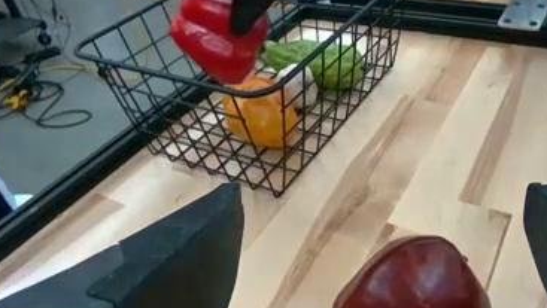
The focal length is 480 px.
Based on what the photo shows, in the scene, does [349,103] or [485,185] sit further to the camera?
[349,103]

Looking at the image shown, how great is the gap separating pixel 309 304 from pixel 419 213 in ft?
0.372

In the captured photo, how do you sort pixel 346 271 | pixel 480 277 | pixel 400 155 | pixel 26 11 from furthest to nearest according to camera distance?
pixel 26 11 → pixel 400 155 → pixel 346 271 → pixel 480 277

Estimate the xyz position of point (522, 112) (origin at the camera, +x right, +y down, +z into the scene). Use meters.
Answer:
(0.245, -0.040, 0.444)

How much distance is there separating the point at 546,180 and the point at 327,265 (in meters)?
0.194

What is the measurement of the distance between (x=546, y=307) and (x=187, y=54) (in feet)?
1.055

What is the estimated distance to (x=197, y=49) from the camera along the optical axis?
391 millimetres

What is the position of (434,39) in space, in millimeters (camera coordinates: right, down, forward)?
(205, -147, 588)

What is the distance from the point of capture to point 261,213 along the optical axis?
414 mm

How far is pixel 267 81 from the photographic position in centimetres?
46.6

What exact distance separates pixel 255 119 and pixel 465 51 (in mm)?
286

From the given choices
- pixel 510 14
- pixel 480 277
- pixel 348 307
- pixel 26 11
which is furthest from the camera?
pixel 26 11

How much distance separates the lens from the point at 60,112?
95.84 inches

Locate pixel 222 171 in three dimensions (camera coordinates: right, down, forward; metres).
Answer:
(-0.045, 0.016, 0.464)

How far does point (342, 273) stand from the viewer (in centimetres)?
35.0

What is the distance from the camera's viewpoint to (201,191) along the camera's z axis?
1.484 feet

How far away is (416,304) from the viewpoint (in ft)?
0.807

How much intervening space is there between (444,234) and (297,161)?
0.513 ft

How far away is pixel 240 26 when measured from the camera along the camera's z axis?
0.372 meters

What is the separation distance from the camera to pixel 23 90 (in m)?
2.663

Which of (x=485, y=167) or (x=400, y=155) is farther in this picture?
(x=400, y=155)

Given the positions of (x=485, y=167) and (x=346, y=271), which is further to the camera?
(x=485, y=167)

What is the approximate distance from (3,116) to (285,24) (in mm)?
2258
